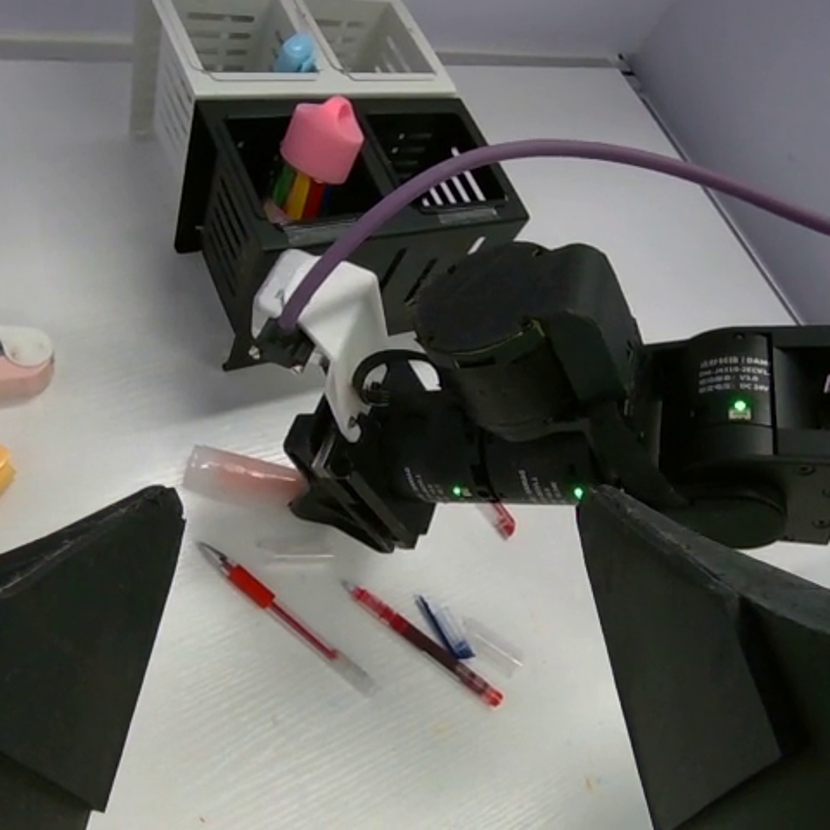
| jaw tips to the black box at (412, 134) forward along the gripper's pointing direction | 36.1 centimeters |
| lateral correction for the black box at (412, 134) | right |
